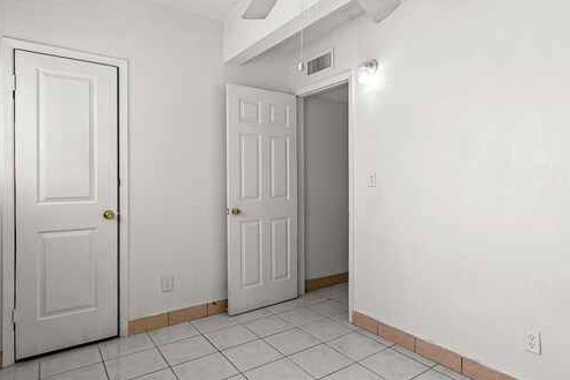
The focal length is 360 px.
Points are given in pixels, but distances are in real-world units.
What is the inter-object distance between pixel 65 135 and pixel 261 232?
172cm

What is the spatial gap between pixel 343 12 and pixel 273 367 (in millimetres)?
2572

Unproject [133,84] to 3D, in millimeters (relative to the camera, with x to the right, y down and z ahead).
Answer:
(-1173, -819, 2842)

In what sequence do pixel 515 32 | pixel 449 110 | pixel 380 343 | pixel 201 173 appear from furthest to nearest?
pixel 201 173, pixel 380 343, pixel 449 110, pixel 515 32

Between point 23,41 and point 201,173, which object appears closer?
point 23,41

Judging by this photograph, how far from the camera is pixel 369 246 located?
2788mm

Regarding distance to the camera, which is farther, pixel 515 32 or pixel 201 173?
pixel 201 173

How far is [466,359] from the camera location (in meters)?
2.11

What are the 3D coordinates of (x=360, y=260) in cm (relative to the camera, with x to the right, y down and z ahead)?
(61, 57, 288)

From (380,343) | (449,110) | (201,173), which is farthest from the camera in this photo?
(201,173)

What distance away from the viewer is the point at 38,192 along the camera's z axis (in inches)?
98.9

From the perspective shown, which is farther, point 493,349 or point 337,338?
point 337,338

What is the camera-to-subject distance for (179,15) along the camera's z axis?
304 cm

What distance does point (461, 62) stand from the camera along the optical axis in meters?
2.09

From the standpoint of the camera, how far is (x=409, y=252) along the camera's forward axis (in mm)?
2455

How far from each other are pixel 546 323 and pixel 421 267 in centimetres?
75

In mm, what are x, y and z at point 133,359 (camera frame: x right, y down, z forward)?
(-1002, 1129, 2460)

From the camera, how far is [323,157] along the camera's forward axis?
3.96 metres

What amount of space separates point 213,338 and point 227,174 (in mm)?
1324

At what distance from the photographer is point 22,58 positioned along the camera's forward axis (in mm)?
2443

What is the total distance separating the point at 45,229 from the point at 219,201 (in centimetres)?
128

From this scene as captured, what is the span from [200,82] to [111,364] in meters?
2.24

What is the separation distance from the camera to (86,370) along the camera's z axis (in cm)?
235
